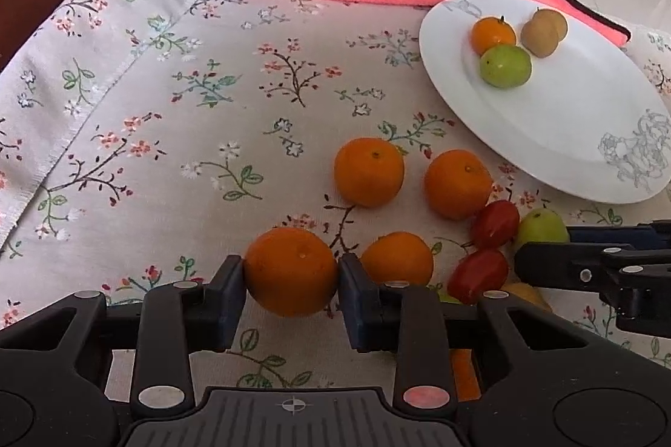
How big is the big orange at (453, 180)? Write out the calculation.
Real span ~ 3.2 cm
Opposite edges: (438, 156), (474, 214)
Apparent span = sqrt((474 - 438)**2 + (214 - 156)**2) = 68 px
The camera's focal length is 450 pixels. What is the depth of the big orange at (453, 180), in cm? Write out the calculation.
Depth = focal length * real span / apparent span = 450 * 3.2 / 68 = 21.2 cm
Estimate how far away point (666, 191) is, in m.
0.23
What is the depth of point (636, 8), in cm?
114.0
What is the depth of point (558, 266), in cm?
15.5
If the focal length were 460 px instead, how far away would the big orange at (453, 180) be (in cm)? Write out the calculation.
Depth = focal length * real span / apparent span = 460 * 3.2 / 68 = 21.6 cm
